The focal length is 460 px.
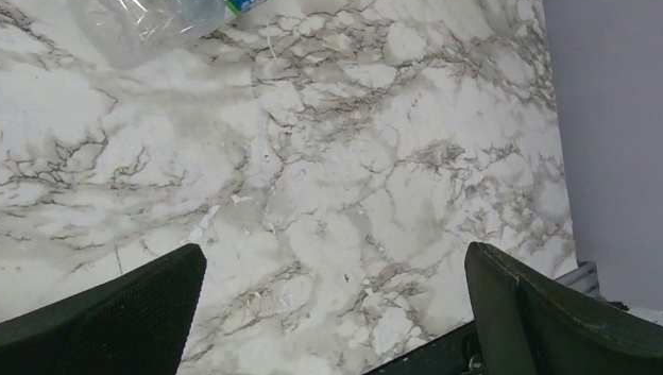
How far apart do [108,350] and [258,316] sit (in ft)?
0.924

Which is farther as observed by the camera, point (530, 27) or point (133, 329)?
point (530, 27)

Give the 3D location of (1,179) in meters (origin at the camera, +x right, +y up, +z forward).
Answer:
(-0.188, 0.005, 0.271)

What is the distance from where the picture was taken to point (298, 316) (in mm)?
389

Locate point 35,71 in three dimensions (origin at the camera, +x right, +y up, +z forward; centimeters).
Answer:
(-17.9, 7.0, 28.7)

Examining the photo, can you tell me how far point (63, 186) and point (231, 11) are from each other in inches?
6.12

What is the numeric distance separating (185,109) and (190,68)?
0.107 feet

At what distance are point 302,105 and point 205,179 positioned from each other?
4.56 inches

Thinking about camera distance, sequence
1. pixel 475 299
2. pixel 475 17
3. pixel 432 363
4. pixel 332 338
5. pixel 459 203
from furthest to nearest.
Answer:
pixel 475 17 > pixel 459 203 > pixel 432 363 > pixel 332 338 > pixel 475 299

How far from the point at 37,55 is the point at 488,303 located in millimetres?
297

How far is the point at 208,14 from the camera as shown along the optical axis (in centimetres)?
30.0

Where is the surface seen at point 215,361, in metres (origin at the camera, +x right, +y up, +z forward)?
(-0.085, -0.128, 0.340)

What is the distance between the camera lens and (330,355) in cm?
40.6

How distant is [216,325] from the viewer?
34.2cm

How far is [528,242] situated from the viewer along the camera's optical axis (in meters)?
0.657

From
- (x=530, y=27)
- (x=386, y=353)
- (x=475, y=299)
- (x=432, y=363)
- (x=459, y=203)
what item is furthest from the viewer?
(x=530, y=27)

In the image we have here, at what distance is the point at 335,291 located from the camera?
41.8cm

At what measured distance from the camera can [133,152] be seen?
318 mm

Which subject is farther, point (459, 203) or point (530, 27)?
point (530, 27)

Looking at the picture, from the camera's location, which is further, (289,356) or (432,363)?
(432,363)

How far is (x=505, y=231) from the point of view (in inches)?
24.39

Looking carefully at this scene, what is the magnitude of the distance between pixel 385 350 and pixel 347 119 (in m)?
0.229

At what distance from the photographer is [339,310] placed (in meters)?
0.419
